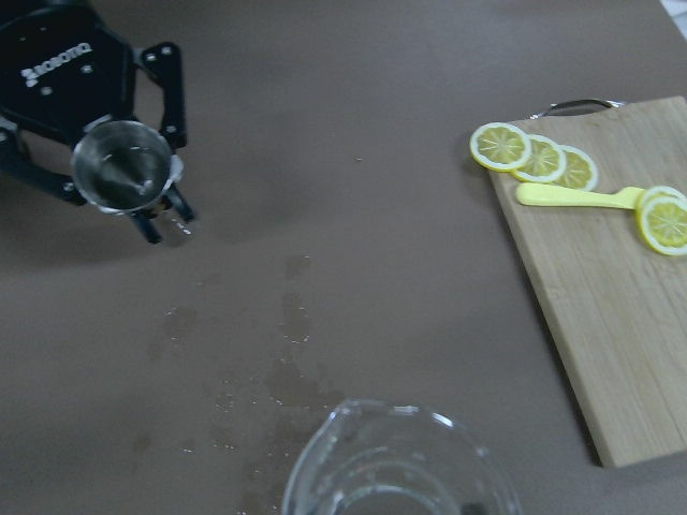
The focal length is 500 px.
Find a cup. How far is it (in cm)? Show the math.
Position in the image: (380, 456)
Opposite edges: (300, 457), (491, 457)
Size in pixels = 491 - 300 = 191 px
Physical size ≈ 15.2 cm
Distance = focal length * physical size / size in pixels = 500 * 15.2 / 191 = 39.8 cm
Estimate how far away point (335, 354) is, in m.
0.422
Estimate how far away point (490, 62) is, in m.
0.566
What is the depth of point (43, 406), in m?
0.393
